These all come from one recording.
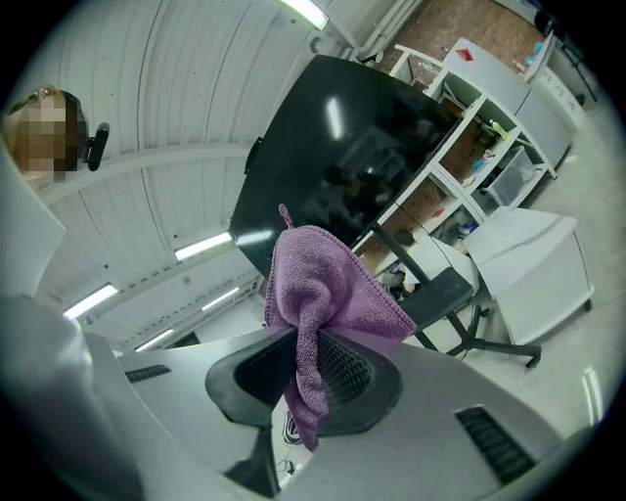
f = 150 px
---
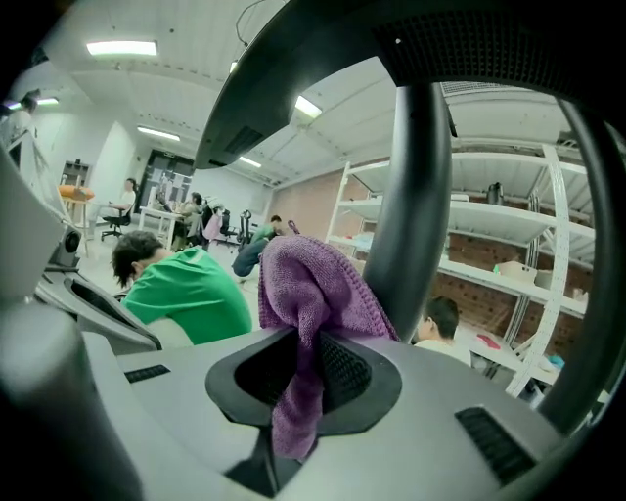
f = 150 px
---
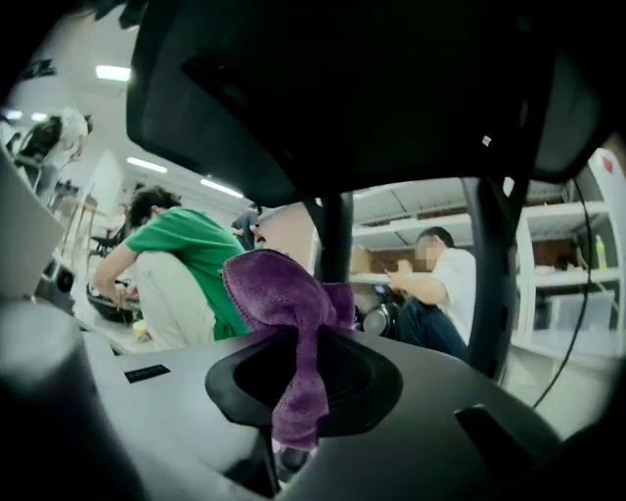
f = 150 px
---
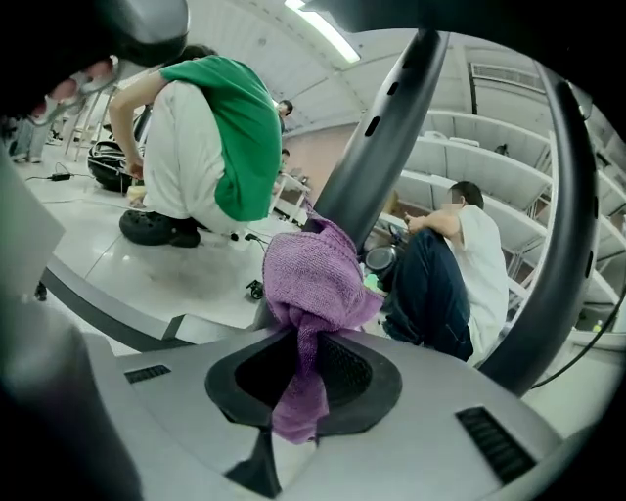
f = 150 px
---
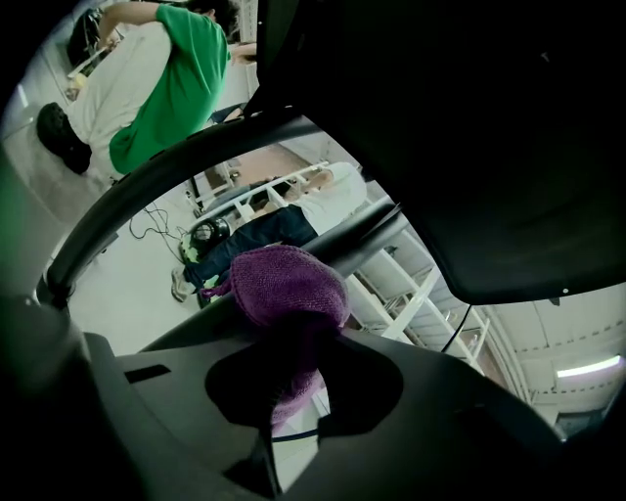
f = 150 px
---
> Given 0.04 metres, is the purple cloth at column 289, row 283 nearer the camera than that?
no
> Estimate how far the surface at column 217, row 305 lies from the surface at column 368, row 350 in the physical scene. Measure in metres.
about 0.10 metres
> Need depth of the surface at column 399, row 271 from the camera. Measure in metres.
about 1.20 metres
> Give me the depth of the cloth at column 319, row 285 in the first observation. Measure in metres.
about 0.10 metres
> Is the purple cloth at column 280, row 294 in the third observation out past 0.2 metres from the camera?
no
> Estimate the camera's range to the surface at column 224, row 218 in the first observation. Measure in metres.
about 2.29 metres
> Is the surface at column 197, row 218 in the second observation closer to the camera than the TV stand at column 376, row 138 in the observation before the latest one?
no
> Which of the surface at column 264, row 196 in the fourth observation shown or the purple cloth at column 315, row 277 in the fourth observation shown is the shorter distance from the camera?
the purple cloth at column 315, row 277 in the fourth observation shown
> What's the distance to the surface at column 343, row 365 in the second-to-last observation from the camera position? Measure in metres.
about 0.07 metres
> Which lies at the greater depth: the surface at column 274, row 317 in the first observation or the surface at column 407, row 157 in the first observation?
the surface at column 407, row 157 in the first observation
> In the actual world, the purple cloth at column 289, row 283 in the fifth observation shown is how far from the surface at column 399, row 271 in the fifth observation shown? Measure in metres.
about 1.38 metres
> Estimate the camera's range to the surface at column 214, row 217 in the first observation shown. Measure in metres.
about 2.11 metres
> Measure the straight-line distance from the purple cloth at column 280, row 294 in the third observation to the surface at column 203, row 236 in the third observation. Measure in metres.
about 0.53 metres
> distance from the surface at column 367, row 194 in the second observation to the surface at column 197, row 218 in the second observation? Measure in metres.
about 2.69 metres
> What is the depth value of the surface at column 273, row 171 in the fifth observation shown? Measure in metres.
about 2.79 metres
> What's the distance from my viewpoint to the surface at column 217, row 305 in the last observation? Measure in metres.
about 0.10 metres
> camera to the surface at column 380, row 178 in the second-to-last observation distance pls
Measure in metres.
about 0.09 metres
